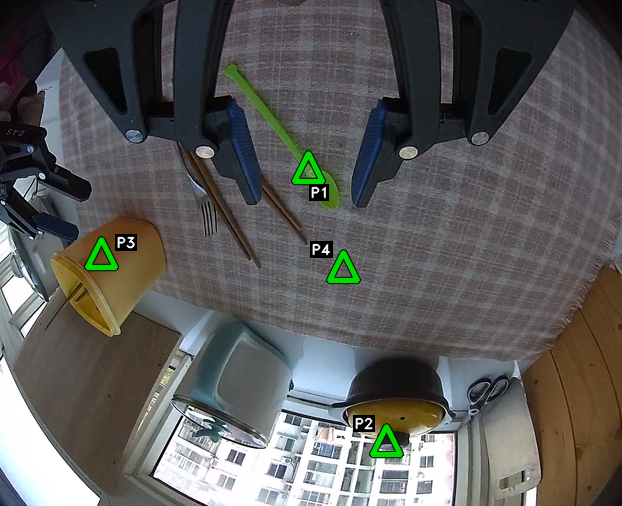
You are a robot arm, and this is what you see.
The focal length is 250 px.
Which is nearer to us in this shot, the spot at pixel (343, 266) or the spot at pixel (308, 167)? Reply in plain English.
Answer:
Measured from the camera, the closer of the spot at pixel (343, 266) and the spot at pixel (308, 167) is the spot at pixel (308, 167).
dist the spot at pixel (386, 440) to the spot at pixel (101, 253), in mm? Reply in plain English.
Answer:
distance from the spot at pixel (386, 440) to the spot at pixel (101, 253) is roughly 440 millimeters
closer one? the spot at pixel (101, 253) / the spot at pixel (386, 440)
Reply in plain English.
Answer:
In this photo, of the spot at pixel (101, 253) and the spot at pixel (386, 440), the one closer to the camera is the spot at pixel (101, 253).
